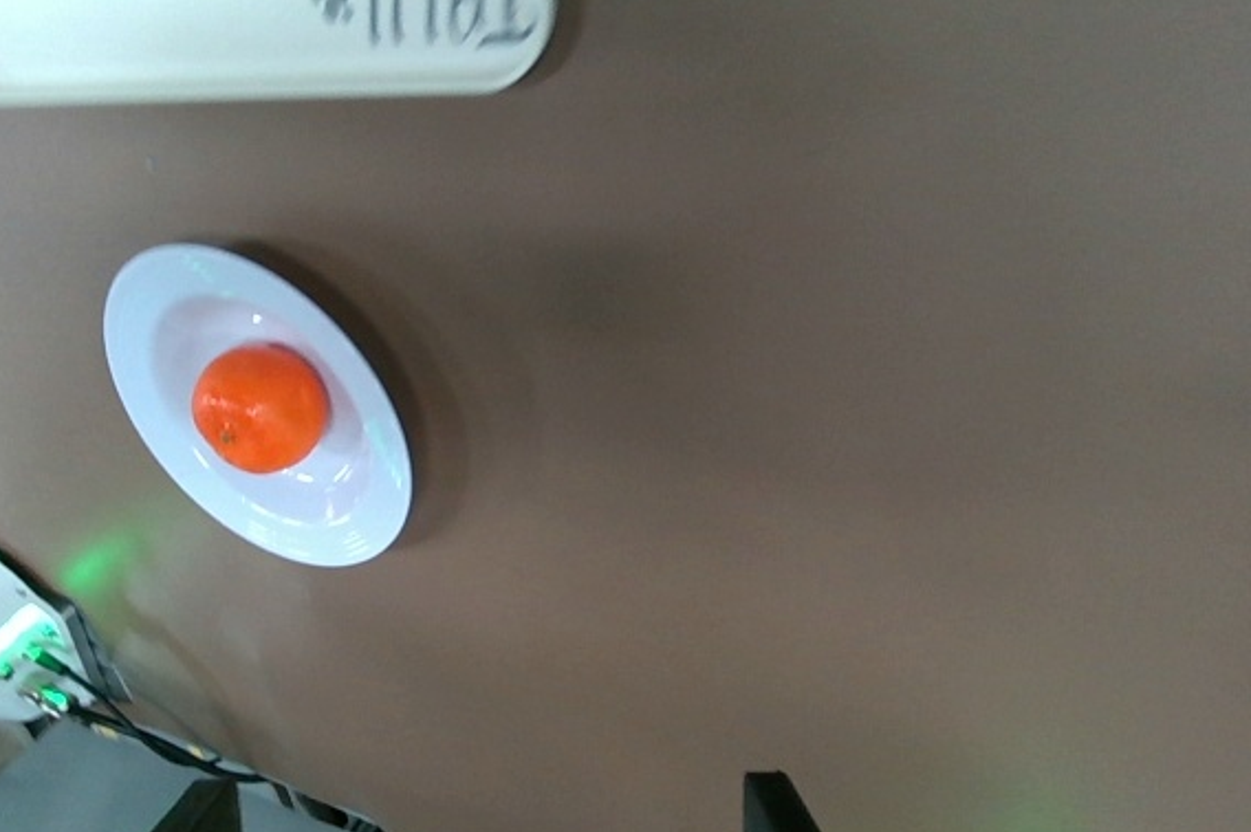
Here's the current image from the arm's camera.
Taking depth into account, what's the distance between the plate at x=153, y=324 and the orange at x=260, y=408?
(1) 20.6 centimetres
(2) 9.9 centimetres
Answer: (2)
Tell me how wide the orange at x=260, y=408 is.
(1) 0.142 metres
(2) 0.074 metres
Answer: (2)
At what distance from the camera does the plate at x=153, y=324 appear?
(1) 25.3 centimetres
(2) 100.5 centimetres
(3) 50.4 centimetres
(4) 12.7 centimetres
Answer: (3)
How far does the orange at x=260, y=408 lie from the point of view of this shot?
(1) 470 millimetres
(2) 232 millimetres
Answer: (1)
